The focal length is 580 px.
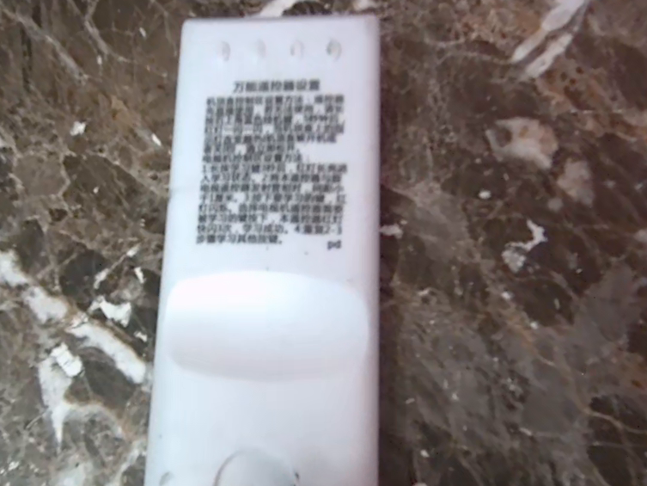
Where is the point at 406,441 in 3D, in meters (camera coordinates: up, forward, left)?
(-0.043, 0.133, -0.018)

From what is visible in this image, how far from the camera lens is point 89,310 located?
0.139m

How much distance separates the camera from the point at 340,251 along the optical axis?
4.96 inches

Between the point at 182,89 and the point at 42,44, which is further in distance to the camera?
the point at 42,44

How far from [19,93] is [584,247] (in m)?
0.153

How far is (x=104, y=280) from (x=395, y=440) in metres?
0.080

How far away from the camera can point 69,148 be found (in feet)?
0.503

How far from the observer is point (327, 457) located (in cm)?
11.2

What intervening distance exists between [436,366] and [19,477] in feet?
0.338

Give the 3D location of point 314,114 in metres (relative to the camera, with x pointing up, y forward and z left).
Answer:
(0.026, 0.137, 0.003)

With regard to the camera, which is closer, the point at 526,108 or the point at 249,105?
the point at 249,105

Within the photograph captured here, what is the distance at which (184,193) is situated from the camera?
0.423 feet

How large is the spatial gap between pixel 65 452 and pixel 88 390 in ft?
0.049

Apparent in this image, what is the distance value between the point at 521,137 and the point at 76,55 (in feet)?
0.400

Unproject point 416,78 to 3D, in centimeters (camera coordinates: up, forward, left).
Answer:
(3.9, 16.3, -2.2)

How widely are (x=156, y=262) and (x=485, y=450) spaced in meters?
0.089

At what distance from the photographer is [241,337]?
118 mm

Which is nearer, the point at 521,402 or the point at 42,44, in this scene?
the point at 521,402

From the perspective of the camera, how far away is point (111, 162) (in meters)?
0.153

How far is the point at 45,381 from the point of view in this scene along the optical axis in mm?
133

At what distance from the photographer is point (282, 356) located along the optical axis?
0.118m
